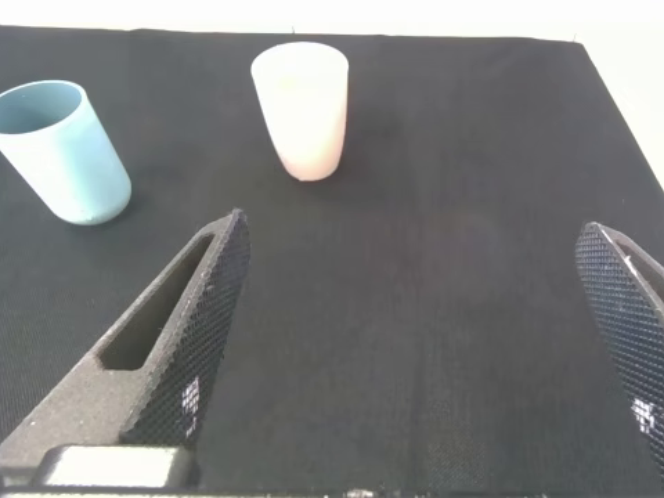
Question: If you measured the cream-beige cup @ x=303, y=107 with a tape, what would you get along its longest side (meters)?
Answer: 0.127 m

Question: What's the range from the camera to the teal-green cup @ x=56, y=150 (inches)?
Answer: 13.6 in

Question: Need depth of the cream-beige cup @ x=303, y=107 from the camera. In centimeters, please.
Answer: 38.1 cm

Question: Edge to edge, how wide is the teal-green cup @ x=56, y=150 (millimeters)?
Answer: 76 mm

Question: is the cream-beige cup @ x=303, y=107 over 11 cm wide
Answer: Nope

